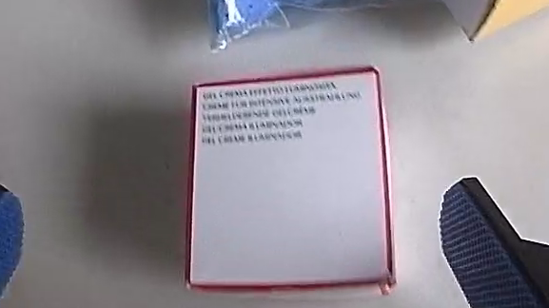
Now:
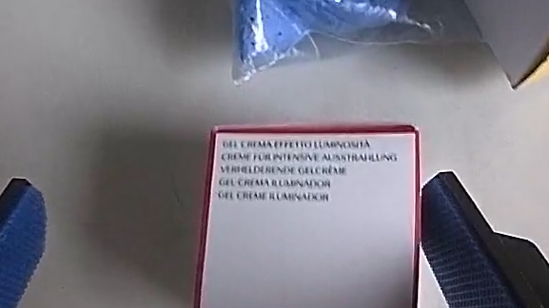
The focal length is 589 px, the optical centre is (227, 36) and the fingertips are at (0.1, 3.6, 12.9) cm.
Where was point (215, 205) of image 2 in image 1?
[199, 151]
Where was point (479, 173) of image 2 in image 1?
[447, 123]
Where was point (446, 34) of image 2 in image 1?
out of view
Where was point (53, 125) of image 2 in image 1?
[46, 112]
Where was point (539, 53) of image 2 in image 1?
[488, 1]
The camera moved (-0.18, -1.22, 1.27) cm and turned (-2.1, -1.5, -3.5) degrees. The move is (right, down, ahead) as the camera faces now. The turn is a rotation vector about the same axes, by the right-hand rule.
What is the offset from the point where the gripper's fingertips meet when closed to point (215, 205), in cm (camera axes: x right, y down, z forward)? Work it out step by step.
In image 1: (199, 151)
Lens distortion: small
Corrected for the turn = (199, 151) rotated by (2.1, 1.5, 3.5) degrees = (208, 127)
Disparity in y = 127 − 205 = -78 px
Pixels from centre = 127 − 36 = 91 px
Depth = (focal length × move down − pixels from centre × move ahead) / disparity = (589 × (-1.22) − 91 × 1.27) / (-78) = (-718.58 − 115.57) / (-78) = -834.15 / (-78) = 10.7 cm
Right of the camera = (x − centre x) × depth / focal length = (215 − 227) × 10.7 / 589 = -0.2 cm
Down from the camera = (y − centre y) × depth / focal length = (205 − 36) × 10.7 / 589 = 3.1 cm
From the fingertips = (right, down, depth) − fingertips = (-0.2, 3.1, 10.7) − (0.1, 3.6, 12.9) = (-0.3, -0.5, -2.2) cm
Would closing now pinch that exact spot? maybe
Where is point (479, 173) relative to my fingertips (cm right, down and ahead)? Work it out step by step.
In image 1: (447, 123)
Lens distortion: too large to triangulate
Depth ≈ 13.0 cm
Right of the camera ≈ 6.1 cm
Down from the camera ≈ 3.3 cm
From the fingertips = (right, down, depth) − fingertips = (6.1, 3.3, 13.0) − (0.1, 3.6, 12.9) = (6.0, -0.3, 0.1) cm
Would closing now pinch that exact spot? no
